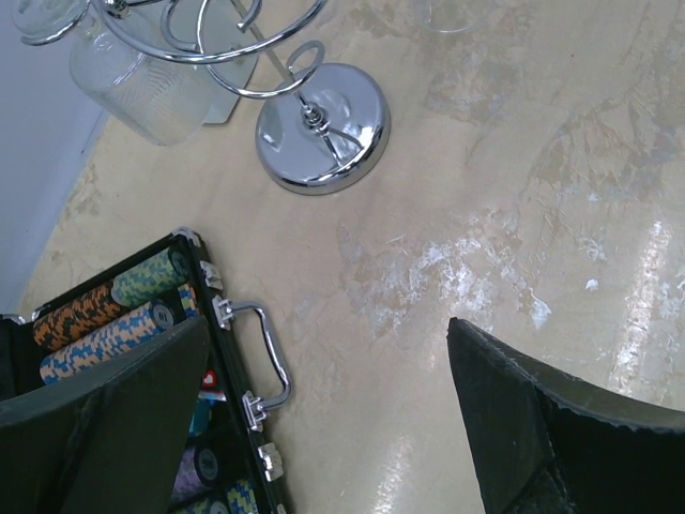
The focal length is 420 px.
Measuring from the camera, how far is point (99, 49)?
25.6 centimetres

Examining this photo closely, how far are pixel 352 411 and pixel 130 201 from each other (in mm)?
359

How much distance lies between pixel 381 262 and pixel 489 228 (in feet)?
0.337

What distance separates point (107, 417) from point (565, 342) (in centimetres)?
33.9

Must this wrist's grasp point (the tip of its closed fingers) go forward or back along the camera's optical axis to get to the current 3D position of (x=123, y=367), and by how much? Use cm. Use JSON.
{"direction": "back", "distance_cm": 5.1}

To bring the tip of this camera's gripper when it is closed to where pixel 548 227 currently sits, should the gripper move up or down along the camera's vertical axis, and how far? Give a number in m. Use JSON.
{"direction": "up", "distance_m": 0.053}

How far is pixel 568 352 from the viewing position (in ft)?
1.095

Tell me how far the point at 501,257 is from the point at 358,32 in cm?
30.3

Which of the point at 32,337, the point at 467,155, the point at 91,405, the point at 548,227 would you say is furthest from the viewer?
the point at 32,337

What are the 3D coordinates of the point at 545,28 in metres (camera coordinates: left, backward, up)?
(-0.195, -0.410, 0.231)

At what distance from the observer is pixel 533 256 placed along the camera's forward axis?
1.180ft

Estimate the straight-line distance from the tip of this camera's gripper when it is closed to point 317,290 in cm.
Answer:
25.7

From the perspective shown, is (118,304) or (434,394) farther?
(118,304)

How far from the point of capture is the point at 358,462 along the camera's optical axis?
1.164 ft

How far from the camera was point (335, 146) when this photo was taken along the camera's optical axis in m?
0.417

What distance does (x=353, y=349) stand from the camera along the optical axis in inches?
14.98

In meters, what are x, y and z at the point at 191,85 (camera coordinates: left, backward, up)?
(0.117, -0.306, 0.129)

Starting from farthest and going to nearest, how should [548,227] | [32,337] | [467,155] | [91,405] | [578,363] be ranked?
[32,337], [467,155], [548,227], [578,363], [91,405]

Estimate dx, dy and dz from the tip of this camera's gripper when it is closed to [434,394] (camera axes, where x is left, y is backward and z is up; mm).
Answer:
(-80, -204, -89)

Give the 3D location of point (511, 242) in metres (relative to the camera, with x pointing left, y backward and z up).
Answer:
(-0.143, -0.368, 0.016)

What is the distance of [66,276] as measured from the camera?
0.494m

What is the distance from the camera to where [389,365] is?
36.8 centimetres

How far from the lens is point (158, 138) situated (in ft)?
1.045

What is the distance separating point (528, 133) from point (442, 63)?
0.119 m

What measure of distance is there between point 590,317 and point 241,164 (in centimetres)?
37.5

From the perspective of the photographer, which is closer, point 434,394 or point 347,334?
point 434,394
